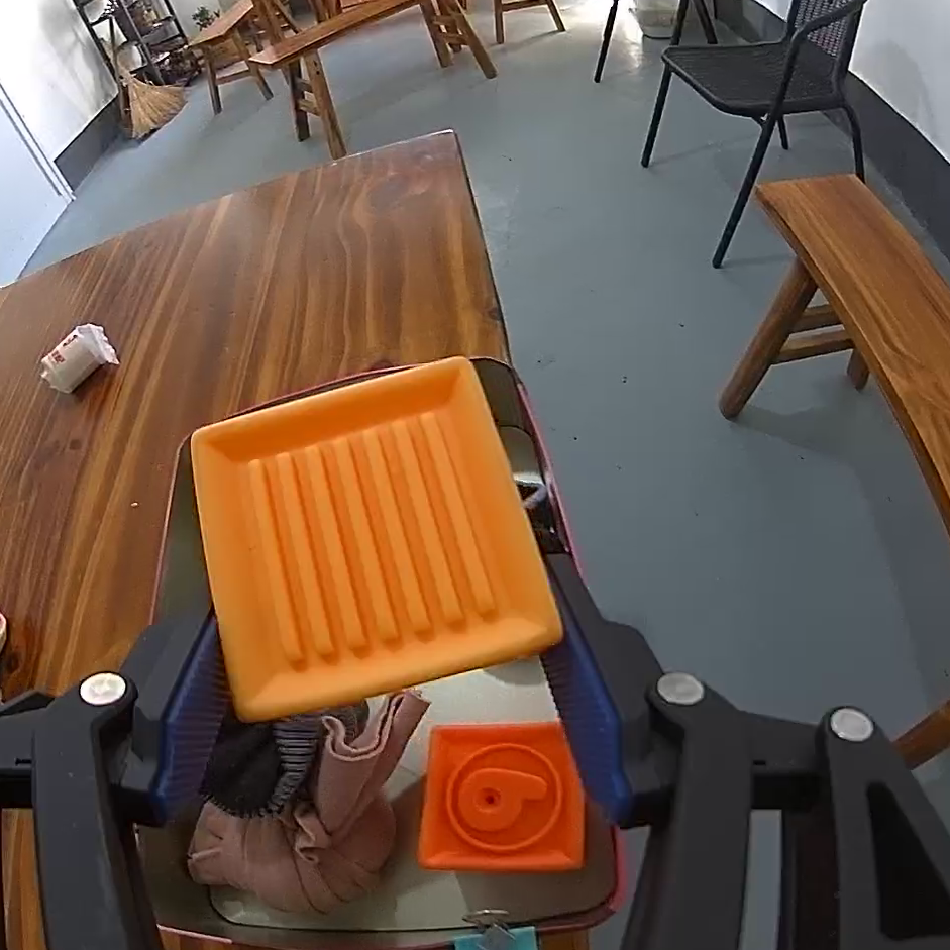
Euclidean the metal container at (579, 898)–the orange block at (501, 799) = 7.0 centimeters
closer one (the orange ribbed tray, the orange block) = the orange ribbed tray
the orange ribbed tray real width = 5.2 centimeters
